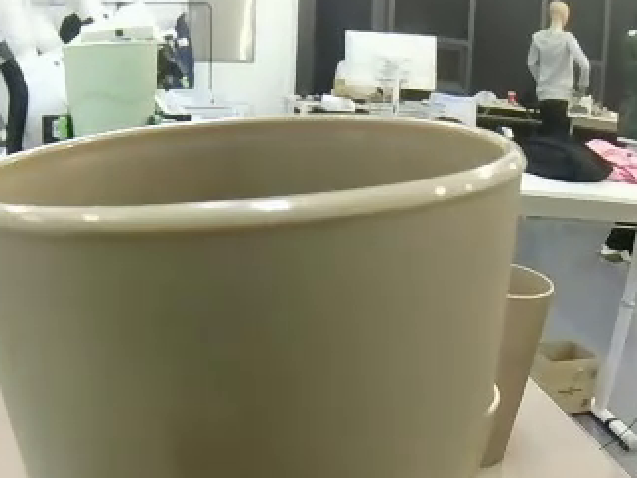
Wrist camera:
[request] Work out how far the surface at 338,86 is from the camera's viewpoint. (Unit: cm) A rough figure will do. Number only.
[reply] 553
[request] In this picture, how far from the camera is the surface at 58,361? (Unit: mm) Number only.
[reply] 68
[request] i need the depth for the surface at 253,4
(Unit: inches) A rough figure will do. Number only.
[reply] 232
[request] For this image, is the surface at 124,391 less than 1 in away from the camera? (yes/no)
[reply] no
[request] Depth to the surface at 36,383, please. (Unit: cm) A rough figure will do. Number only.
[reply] 7
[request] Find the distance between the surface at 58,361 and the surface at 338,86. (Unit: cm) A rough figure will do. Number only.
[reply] 560
